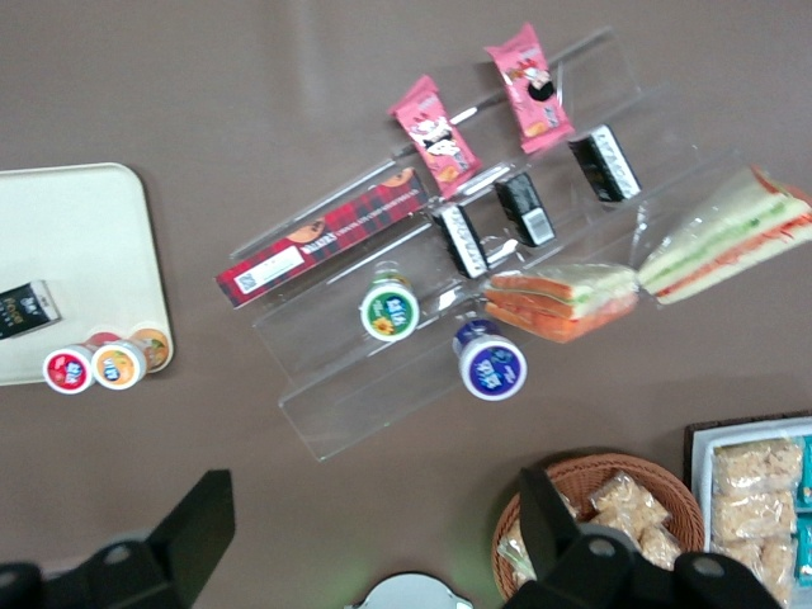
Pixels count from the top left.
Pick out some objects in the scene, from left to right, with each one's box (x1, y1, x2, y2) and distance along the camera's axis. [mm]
white tray: [0, 164, 171, 384]; 601 mm
small black box: [0, 280, 60, 340]; 592 mm
red plaid cookie box: [216, 169, 429, 308]; 505 mm
clear acrylic display stand: [232, 29, 698, 461]; 655 mm
pink snack packet: [388, 75, 481, 198]; 524 mm
wrapped sandwich: [483, 264, 638, 343]; 386 mm
pink snack packet: [485, 23, 573, 154]; 532 mm
brown wicker basket: [492, 453, 704, 600]; 671 mm
small black box: [495, 173, 556, 246]; 471 mm
small black box: [568, 124, 641, 202]; 469 mm
clear wrapped snack: [590, 506, 638, 547]; 656 mm
clear wrapped snack: [591, 472, 670, 539]; 656 mm
wrapped sandwich: [638, 167, 812, 303]; 396 mm
clear wrapped snack: [712, 491, 796, 544]; 646 mm
clear wrapped snack: [713, 438, 803, 496]; 631 mm
clear wrapped snack: [761, 537, 797, 606]; 661 mm

